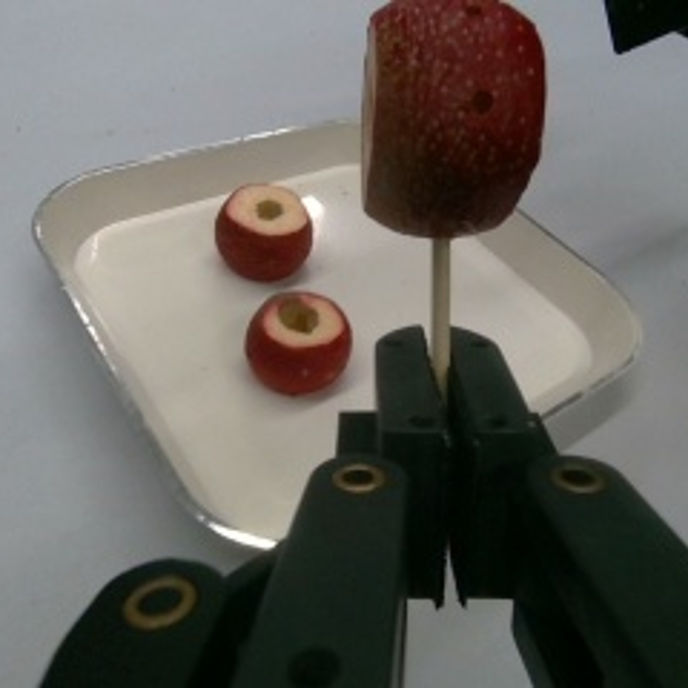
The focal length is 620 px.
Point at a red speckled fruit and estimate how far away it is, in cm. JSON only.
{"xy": [296, 336], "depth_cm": 16.4}
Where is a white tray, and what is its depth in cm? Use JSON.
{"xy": [124, 222], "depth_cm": 21.4}
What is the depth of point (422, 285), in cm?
21.5
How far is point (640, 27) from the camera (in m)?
0.192
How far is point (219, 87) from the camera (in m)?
0.295
